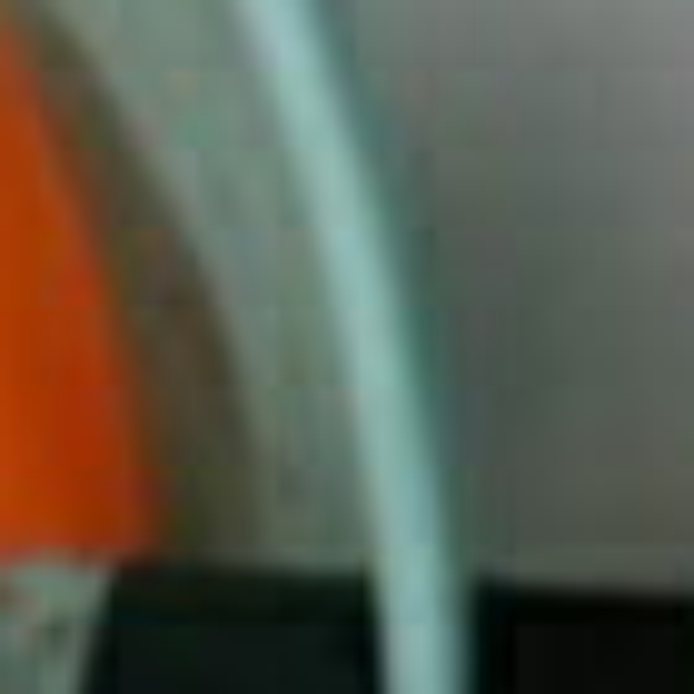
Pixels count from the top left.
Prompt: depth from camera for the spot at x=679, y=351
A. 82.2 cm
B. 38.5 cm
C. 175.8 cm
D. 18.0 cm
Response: D. 18.0 cm

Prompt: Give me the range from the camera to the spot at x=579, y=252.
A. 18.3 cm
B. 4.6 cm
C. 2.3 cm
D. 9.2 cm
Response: A. 18.3 cm

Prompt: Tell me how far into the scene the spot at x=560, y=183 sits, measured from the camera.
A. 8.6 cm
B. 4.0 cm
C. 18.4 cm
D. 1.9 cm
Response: C. 18.4 cm

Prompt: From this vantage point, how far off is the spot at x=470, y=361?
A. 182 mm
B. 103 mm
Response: A. 182 mm

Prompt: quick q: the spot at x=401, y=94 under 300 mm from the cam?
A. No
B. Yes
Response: B. Yes

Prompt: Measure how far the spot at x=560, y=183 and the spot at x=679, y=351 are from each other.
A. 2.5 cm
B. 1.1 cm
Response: A. 2.5 cm

